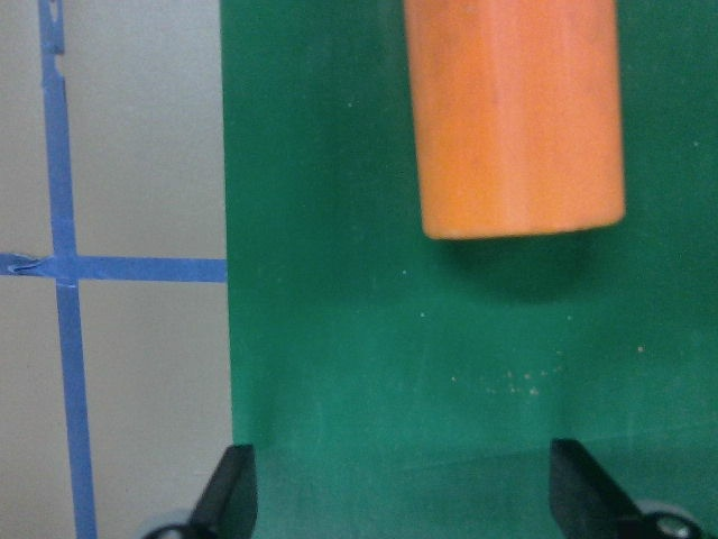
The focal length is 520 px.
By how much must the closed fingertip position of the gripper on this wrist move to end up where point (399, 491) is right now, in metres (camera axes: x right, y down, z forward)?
(0.001, 0.018, 0.018)

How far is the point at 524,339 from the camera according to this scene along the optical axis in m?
0.17

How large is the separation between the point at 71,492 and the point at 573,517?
0.22 metres

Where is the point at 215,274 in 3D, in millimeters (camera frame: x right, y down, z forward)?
(-61, 2, 221)

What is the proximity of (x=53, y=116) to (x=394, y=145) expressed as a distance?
150 millimetres

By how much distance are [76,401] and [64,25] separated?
0.523ft

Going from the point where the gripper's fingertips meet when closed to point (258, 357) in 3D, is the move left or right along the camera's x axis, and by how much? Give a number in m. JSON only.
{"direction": "left", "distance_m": 0.046}

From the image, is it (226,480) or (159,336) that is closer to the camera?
(226,480)

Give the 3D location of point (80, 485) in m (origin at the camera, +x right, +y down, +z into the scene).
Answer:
(-0.129, 0.099, 0.238)

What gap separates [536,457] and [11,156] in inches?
9.35

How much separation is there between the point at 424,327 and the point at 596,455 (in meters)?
0.07

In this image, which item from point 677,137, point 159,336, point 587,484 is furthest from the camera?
point 159,336

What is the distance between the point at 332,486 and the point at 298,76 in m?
0.14

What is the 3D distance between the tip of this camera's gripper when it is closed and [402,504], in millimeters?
30

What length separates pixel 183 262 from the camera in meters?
0.22

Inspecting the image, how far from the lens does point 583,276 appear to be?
0.538ft

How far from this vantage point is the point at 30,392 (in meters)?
0.23

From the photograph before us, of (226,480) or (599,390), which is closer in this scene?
(226,480)

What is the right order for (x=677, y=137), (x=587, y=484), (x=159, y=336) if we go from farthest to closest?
1. (x=159, y=336)
2. (x=677, y=137)
3. (x=587, y=484)

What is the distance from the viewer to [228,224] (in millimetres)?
166

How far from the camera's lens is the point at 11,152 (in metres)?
0.22

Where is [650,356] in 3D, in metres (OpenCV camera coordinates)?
(0.092, 0.028, 0.166)

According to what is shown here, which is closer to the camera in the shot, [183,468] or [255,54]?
[255,54]

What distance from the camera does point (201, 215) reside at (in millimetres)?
218

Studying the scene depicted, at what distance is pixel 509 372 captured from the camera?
0.17m

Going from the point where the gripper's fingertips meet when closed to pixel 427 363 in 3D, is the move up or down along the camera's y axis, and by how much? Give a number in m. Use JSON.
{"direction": "up", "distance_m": 0.027}

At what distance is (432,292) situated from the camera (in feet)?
0.55
